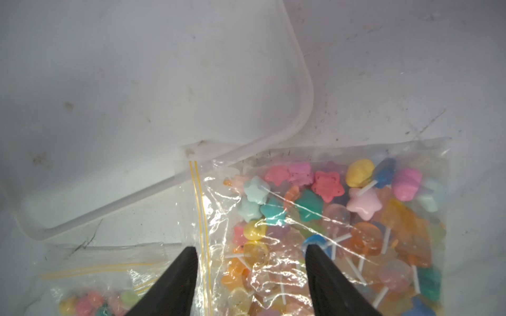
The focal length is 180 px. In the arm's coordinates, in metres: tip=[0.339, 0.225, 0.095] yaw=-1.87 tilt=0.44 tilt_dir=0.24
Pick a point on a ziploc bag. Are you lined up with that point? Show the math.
Ziploc bag: at (359, 201)
Going straight down, the gripper lands at: (268, 208)
Offset right in the image ~ 0.072 m
Offset up in the image ~ 0.013 m
Image right, in the arm's axes = (cos(yaw), sin(yaw)) = (cos(-1.87), sin(-1.87)) = (-0.295, -0.956)
Image up, in the arm's axes = (-sin(yaw), cos(yaw)) = (0.956, -0.295)
Move = offset right * image right + offset up * image up = 0.072 * (-0.295, -0.956) + 0.013 * (0.956, -0.295) = (-0.009, -0.073) m
New position = tip + move = (0.339, 0.225) + (-0.009, -0.073) = (0.330, 0.152) m
Distance to move = sqrt((-0.009)**2 + (-0.073)**2) = 0.074 m
Lined up (within 0.02 m)? 0.074 >= 0.02, so no
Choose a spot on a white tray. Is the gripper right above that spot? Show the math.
White tray: at (127, 80)
Going straight down, the gripper lands at: (268, 208)
Offset right in the image ~ -0.146 m
Offset up in the image ~ 0.113 m
Image right, in the arm's axes = (cos(yaw), sin(yaw)) = (cos(-1.87), sin(-1.87)) = (-0.295, -0.956)
Image up, in the arm's axes = (-sin(yaw), cos(yaw)) = (0.956, -0.295)
Move = offset right * image right + offset up * image up = -0.146 * (-0.295, -0.956) + 0.113 * (0.956, -0.295) = (0.151, 0.106) m
New position = tip + move = (0.339, 0.225) + (0.151, 0.106) = (0.490, 0.331) m
Distance to move = sqrt(0.151**2 + 0.106**2) = 0.184 m
Lined up (within 0.02 m)? 0.184 >= 0.02, so no
